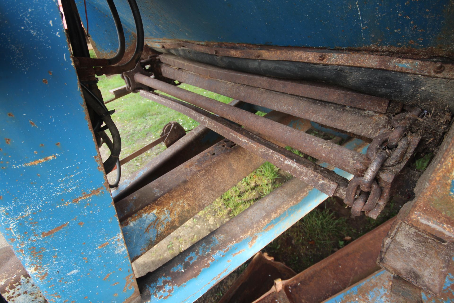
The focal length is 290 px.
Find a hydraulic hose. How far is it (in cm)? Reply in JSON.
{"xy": [109, 125], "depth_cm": 93.6}
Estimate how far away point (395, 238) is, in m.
0.707
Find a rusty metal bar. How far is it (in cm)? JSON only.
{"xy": [265, 128], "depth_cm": 104.4}
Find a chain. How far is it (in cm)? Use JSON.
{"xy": [379, 159], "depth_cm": 71.4}
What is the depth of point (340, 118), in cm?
94.9
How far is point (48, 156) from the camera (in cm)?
76.4
